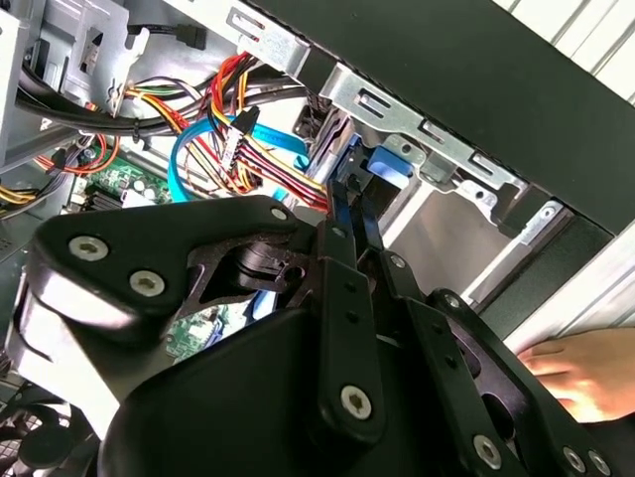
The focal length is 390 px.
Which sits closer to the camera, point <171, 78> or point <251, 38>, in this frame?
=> point <251, 38>
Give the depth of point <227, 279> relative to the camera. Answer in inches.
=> 4.4 inches
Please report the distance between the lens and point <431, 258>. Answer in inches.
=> 10.1 inches
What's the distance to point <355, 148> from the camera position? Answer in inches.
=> 6.3 inches
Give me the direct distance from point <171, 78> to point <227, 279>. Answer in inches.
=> 8.1 inches
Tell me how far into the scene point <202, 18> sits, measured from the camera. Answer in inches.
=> 4.8 inches
